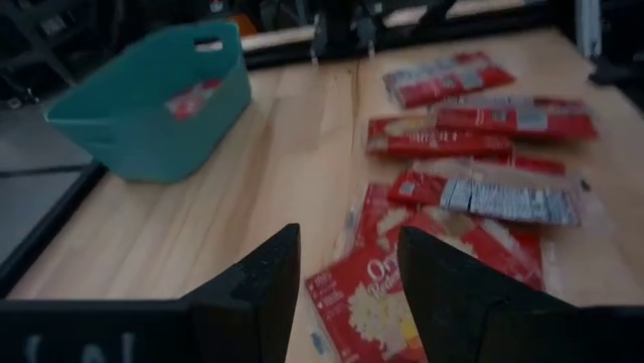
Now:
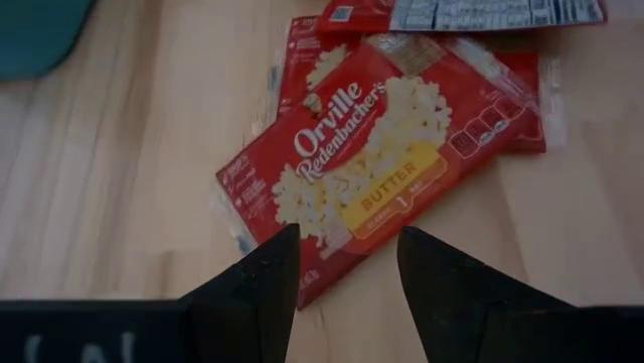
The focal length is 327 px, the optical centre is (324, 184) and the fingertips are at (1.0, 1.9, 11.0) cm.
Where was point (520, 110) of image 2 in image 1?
[529, 272]
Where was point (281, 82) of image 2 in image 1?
[358, 225]
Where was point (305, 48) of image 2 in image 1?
[377, 205]
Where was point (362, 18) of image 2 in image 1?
[421, 194]
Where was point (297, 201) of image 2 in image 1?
[366, 311]
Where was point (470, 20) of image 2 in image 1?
[493, 209]
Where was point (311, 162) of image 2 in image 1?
[379, 285]
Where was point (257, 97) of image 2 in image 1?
[336, 230]
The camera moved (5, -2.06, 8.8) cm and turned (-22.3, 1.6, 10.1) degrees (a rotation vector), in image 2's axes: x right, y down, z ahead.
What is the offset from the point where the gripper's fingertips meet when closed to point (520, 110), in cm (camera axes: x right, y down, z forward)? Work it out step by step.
Same point in image 1: (529, 272)
Lens distortion: small
Without the rotation = (529, 272) rotated by (22.3, -1.6, -10.1) degrees = (516, 107)
Disparity in x = 516 - 520 = -4 px, too small to triangulate
Depth ~ 16.6 cm
Right of the camera ~ 10.1 cm
Down from the camera ~ -3.8 cm
Offset = (right, down, depth) - fingertips = (10.1, -3.8, 16.6) - (1.0, 1.9, 11.0) = (9.1, -5.7, 5.6) cm
Between the fingers? no
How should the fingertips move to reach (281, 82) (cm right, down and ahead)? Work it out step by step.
Same point in image 1: (358, 225)
Lens distortion: small
Without the rotation = (358, 225) rotated by (22.3, -1.6, -10.1) degrees = (345, 90)
Disparity in x = 345 - 281 = 64 px
Pixels from centre = 345 - 324 = 21 px
Depth = (focal length * move right - pixels from centre * move ahead) / disparity = (327 * 5 - 21 * 8.8) / 64 = (1635 - 184.8) / 64 = 1450.2 / 64 = 22.7 cm
Right of the camera = (x - centre x) * depth / focal length = (281 - 324) * 22.7 / 327 = -3.0 cm
Down from the camera = (y - centre y) * depth / focal length = (82 - 184) * 22.7 / 327 = -7.1 cm
Offset = (right, down, depth) - fingertips = (-3.0, -7.1, 22.7) - (1.0, 1.9, 11.0) = (-4.0, -9.0, 11.7) cm
Between the fingers? no
